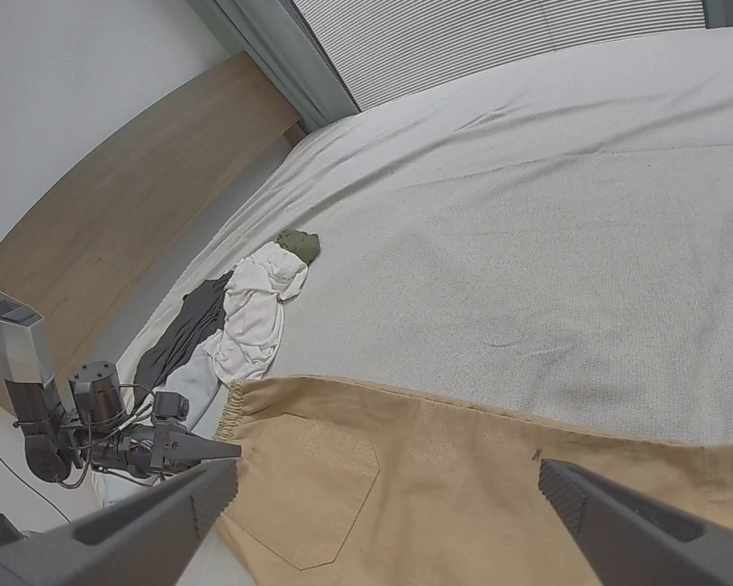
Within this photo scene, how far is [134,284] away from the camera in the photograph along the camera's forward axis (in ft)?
2.937

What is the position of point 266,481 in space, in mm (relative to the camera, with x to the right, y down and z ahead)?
(-95, 174, 276)

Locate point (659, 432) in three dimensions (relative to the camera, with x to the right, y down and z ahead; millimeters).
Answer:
(196, 94, 163)

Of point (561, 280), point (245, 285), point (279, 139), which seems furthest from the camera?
point (279, 139)

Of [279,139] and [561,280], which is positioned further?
[279,139]

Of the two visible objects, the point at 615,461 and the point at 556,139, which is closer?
the point at 615,461

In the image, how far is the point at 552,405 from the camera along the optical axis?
224mm

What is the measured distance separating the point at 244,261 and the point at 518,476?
0.630 metres

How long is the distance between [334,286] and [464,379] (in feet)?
0.869

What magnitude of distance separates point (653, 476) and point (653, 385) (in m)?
0.070

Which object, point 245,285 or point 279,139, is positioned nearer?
point 245,285

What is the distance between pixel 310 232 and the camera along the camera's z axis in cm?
66.8

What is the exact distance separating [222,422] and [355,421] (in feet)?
0.570

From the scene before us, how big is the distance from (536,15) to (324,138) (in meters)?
0.845

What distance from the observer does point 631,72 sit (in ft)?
1.510

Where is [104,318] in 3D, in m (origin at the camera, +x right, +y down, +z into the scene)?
(-0.769, 0.070, 0.824)

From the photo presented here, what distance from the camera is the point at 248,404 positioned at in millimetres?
356

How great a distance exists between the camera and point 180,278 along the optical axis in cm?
96.5

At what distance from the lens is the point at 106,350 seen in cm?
84.3

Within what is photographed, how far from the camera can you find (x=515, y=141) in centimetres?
49.0

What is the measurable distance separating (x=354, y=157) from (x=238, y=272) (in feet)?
1.478

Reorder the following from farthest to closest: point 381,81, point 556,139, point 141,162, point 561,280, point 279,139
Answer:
point 279,139 > point 381,81 > point 141,162 > point 556,139 > point 561,280

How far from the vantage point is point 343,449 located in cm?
28.3
